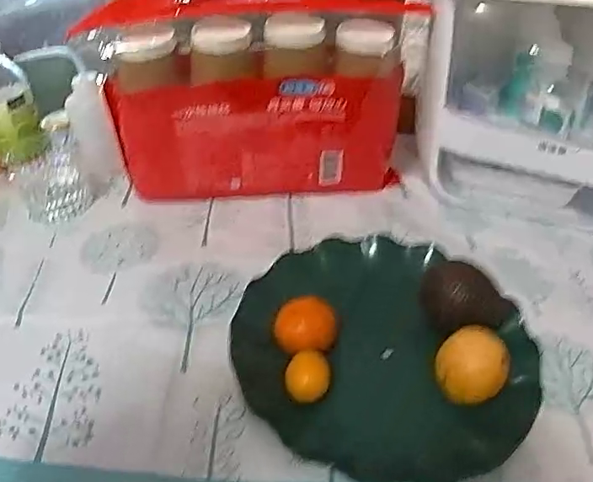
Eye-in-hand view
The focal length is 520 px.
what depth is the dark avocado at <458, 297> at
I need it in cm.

37.6

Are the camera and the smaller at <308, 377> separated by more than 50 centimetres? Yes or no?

no

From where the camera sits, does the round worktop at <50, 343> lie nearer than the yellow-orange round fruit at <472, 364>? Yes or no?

no

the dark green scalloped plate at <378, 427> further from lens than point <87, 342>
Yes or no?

no

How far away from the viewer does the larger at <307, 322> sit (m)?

0.366

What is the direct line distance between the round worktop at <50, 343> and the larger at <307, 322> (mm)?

219

